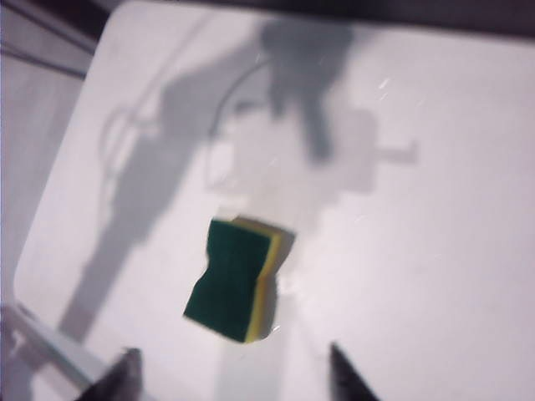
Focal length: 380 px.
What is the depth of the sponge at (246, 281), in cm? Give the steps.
True size ≈ 6.3 cm
Opposite edges: (206, 269), (269, 288)
Size in the image = sqrt((269 - 206)^2 + (288 - 269)^2) = 66 px
Depth = focal length * true size / size in the image = 380 * 6.3 / 66 = 36.3 cm
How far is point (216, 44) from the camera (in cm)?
45.4
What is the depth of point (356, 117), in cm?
36.1
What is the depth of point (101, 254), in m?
0.485
